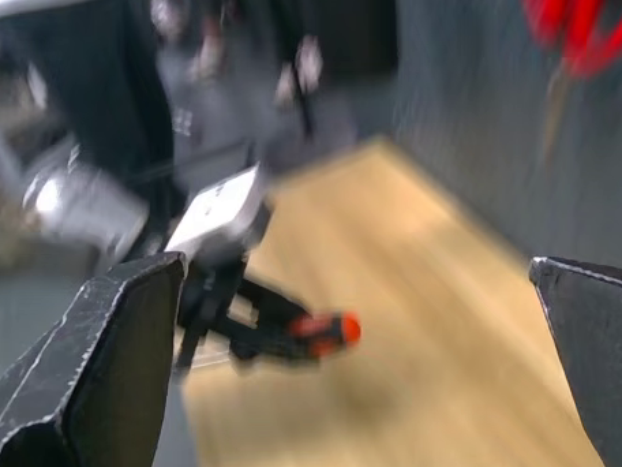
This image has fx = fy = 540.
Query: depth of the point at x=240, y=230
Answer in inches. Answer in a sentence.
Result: The camera sees the point at x=240, y=230 at a depth of 12.4 in.
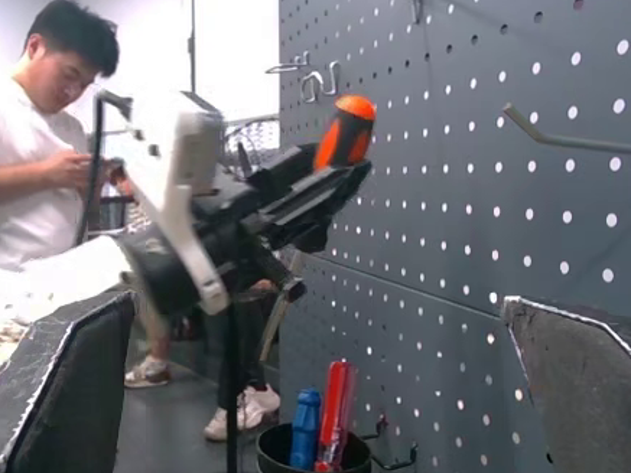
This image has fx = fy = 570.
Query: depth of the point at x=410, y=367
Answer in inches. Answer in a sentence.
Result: The camera sees the point at x=410, y=367 at a depth of 16.9 in.
